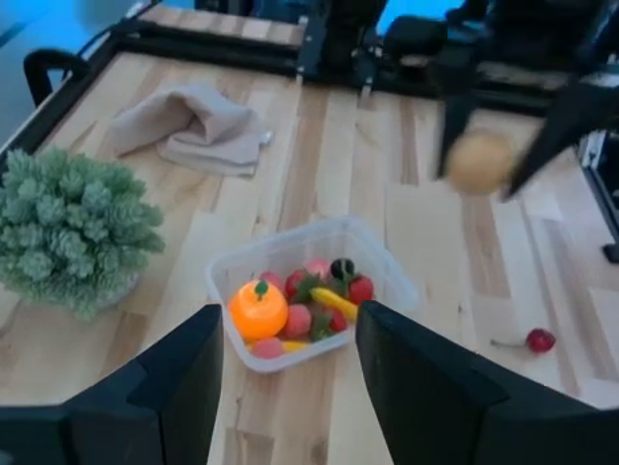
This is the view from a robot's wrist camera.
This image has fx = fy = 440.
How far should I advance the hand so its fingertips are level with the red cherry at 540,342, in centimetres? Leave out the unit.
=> 25.3
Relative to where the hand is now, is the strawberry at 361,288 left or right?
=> right
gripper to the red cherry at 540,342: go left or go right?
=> right
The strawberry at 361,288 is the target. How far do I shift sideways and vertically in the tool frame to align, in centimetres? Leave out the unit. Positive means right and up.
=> 9.8, -12.6
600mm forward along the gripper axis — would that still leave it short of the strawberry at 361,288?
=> No
